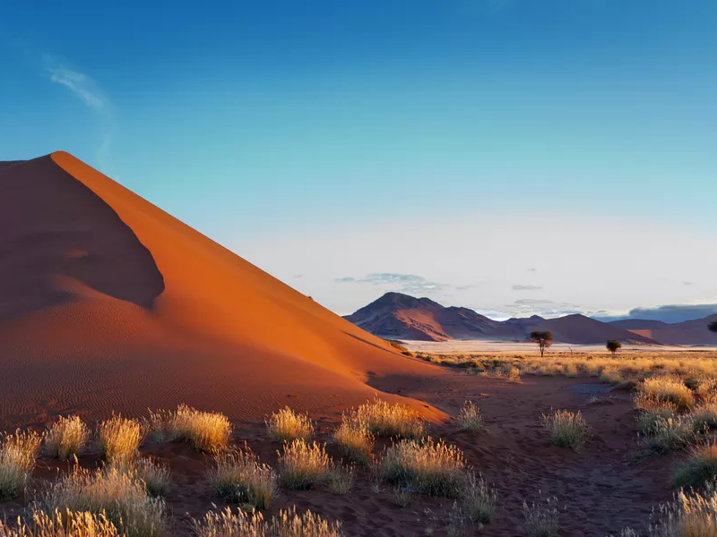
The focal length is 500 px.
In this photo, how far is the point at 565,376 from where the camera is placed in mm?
27164

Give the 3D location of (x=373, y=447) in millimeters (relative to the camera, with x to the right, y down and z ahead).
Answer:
(292, 3587, 9944)

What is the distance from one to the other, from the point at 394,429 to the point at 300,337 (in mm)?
15800

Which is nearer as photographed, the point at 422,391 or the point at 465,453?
the point at 465,453

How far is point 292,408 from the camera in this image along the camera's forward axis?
12.5 m

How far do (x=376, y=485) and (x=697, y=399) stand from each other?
39.9ft

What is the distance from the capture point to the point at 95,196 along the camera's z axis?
2804 centimetres

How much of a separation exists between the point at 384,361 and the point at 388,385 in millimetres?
5444

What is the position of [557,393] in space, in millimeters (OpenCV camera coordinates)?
(8093, 5089, 20414)

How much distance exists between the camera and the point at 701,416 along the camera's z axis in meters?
10.8

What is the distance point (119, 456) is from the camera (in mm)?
7486

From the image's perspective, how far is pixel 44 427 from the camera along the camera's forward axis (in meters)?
10.1

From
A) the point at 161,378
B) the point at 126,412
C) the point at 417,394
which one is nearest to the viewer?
the point at 126,412

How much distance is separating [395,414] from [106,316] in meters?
11.9

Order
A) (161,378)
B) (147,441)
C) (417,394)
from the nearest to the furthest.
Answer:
(147,441) < (161,378) < (417,394)

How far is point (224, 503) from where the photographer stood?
21.9 ft

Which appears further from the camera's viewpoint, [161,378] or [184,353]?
[184,353]

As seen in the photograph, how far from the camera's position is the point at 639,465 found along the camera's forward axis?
977 cm

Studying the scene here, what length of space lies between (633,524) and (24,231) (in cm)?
2625

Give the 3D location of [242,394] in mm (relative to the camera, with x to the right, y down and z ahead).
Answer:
(-3087, 3352, 13181)

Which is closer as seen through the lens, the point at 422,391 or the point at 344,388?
the point at 344,388

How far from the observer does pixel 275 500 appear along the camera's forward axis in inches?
271

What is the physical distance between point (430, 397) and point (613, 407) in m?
6.68
